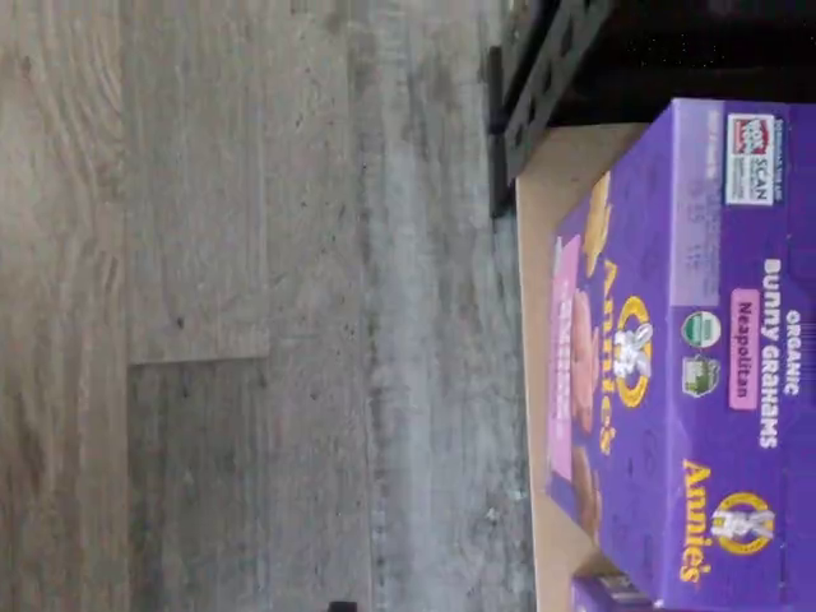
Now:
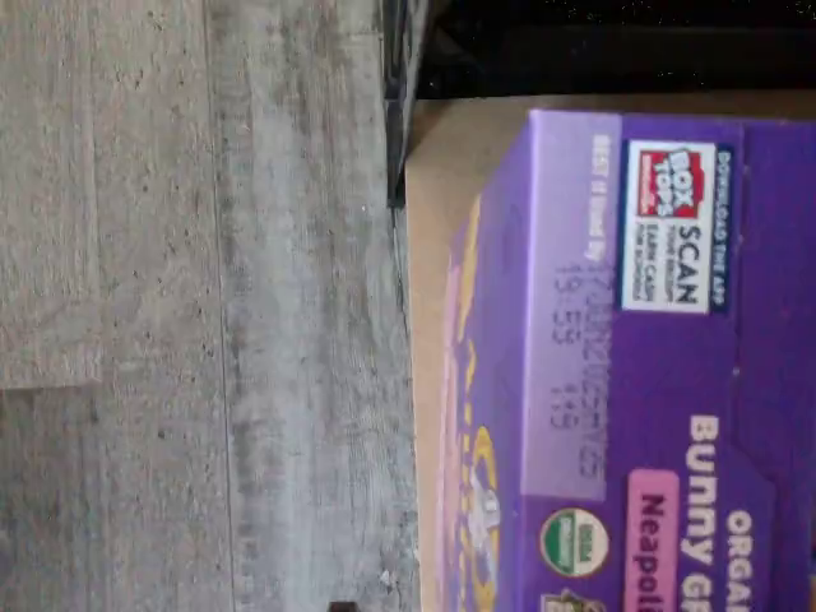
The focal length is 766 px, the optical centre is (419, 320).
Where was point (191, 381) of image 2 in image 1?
[337, 355]
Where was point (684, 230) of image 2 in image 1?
[758, 160]
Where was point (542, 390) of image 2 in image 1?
[682, 248]
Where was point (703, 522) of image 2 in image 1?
[772, 317]
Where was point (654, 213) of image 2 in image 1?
[742, 152]
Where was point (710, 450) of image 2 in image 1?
[776, 278]
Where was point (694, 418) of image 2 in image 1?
[767, 261]
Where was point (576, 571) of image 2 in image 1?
[703, 344]
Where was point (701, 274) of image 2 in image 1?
[769, 184]
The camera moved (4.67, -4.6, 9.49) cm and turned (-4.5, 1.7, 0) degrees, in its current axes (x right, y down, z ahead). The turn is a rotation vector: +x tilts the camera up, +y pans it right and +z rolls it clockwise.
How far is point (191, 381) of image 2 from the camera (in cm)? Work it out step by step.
In image 1: (337, 355)
Lens distortion: small
Corrected for the turn = (337, 355) rotated by (4.5, -1.7, 0) degrees = (314, 295)
Parallax in x = 314 - 191 = 123 px
Pixels from centre = 314 - 419 = -105 px
Depth = (focal length · move right - pixels from centre · move ahead) / parallax = (766 · 4.67 - (-105) · 9.49) / 123 = (3577.22 - (-996.45)) / 123 = 4573.67 / 123 = 37.2 cm
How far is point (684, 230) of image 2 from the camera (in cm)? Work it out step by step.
In image 1: (758, 160)
Lens distortion: small
Corrected for the turn = (758, 160) rotated by (4.5, -1.7, 0) degrees = (737, 99)
Parallax in y = 99 - 230 = -131 px
Pixels from centre = 99 - 320 = -221 px
Depth = (focal length · move down - pixels from centre · move ahead) / parallax = (766 · (-4.6) - (-221) · 9.49) / (-131) = (-3523.6 - (-2097.29)) / (-131) = -1426.31 / (-131) = 10.9 cm
